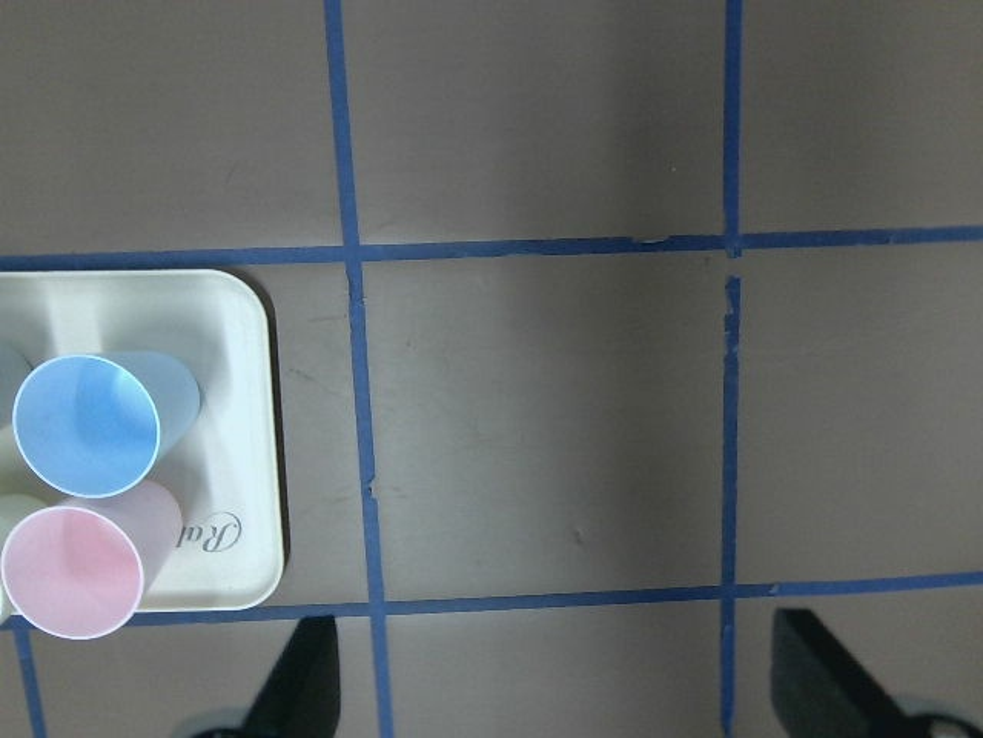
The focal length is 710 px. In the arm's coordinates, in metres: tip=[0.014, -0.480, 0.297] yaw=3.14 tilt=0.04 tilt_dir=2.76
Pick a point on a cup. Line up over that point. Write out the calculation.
Cup: pixel (97, 415)
Where the gripper would land: (501, 400)
Error right in the picture: about -0.248 m
Error up in the picture: about 0.001 m
Picture right, in the arm's axes = (cos(yaw), sin(yaw)) = (cos(3.14), sin(3.14)) = (-1.000, 0.002)
Picture up, in the arm's axes = (-sin(yaw), cos(yaw)) = (-0.002, -1.000)
Move = error right * picture right + error up * picture up = -0.248 * (-1.000, 0.002) + 0.001 * (-0.002, -1.000) = (0.248, -0.001) m
New position = tip + move = (0.014, -0.480) + (0.248, -0.001) = (0.262, -0.481) m
Length of the move = sqrt(0.248^2 + (-0.001)^2) = 0.248 m
Lined up already (within 0.02 m)? 0.248 >= 0.02, so no
